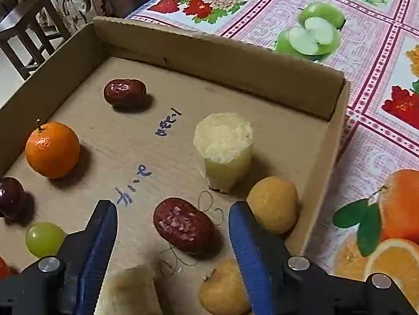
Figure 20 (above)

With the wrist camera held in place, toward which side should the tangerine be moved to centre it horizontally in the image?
Right

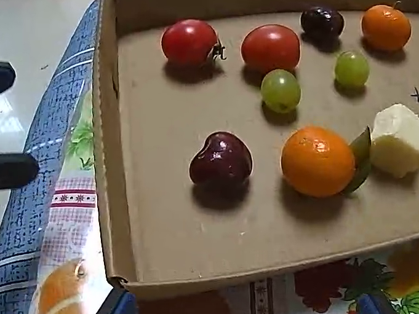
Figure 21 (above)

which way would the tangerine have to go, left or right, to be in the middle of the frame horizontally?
Left

